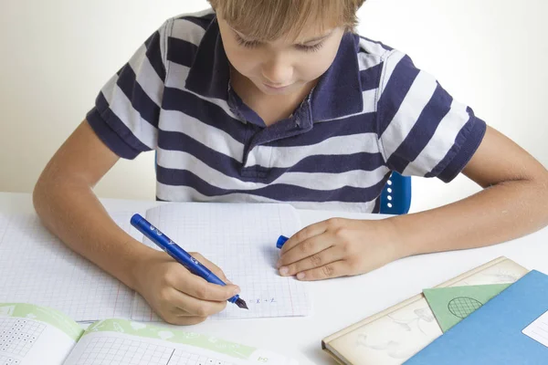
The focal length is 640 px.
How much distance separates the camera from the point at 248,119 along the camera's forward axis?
84 centimetres

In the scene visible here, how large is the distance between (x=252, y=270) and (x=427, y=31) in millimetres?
1501

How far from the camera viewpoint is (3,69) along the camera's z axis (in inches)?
77.2

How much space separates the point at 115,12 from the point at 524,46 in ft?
4.18

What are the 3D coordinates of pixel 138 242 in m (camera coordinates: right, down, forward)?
(-0.16, 0.07, 0.74)

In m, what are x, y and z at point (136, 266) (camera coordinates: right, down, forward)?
(-0.15, 0.09, 0.69)

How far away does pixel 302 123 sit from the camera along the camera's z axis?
84cm

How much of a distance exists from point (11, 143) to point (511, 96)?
149cm

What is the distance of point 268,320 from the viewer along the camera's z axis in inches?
25.3

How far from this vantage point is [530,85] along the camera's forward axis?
194 centimetres

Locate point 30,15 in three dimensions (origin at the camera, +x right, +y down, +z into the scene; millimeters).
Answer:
(-759, -522, 1999)

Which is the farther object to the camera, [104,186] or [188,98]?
[104,186]

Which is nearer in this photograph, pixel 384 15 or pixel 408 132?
pixel 408 132

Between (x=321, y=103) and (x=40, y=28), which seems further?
(x=40, y=28)

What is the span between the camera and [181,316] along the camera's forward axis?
2.07 feet

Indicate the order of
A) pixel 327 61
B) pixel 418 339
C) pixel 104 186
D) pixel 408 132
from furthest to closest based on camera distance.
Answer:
pixel 104 186 > pixel 408 132 > pixel 327 61 > pixel 418 339

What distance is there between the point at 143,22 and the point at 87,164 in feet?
4.06

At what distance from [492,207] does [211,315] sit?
0.40m

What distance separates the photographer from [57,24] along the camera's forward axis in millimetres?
2006

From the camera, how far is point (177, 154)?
93cm

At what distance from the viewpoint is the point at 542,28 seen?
1.98 metres

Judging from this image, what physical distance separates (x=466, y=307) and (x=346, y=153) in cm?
32

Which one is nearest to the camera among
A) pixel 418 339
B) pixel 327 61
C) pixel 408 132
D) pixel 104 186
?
pixel 418 339
